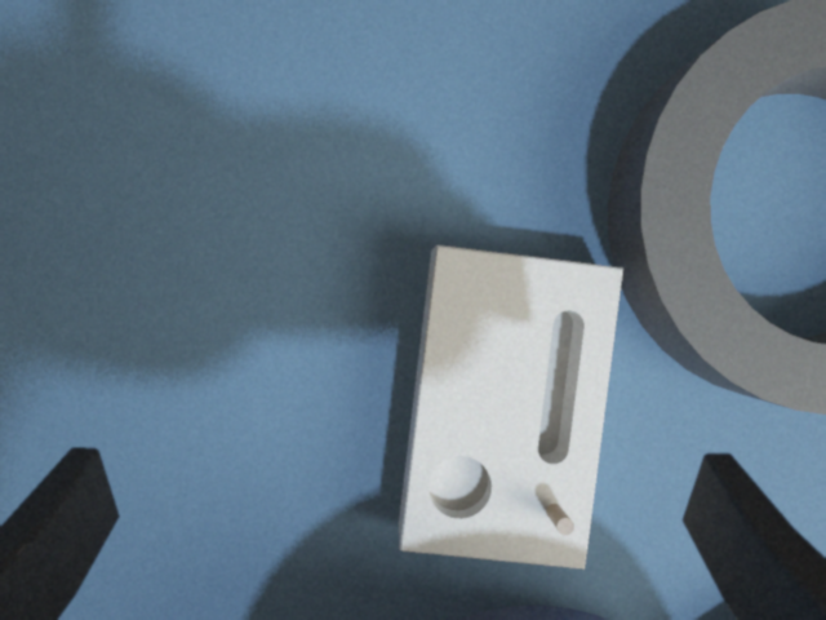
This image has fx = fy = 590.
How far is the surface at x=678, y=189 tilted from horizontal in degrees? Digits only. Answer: 0
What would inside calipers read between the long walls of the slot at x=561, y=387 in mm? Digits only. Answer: 9
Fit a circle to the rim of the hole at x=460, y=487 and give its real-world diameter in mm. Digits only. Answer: 18
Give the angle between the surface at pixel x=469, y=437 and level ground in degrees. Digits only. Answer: 0
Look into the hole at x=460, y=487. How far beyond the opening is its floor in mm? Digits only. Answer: 6
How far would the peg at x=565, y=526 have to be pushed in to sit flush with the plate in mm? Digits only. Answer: 11
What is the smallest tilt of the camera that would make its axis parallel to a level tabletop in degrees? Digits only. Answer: 87
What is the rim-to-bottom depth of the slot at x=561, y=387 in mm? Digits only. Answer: 10
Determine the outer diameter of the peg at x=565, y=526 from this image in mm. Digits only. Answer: 5
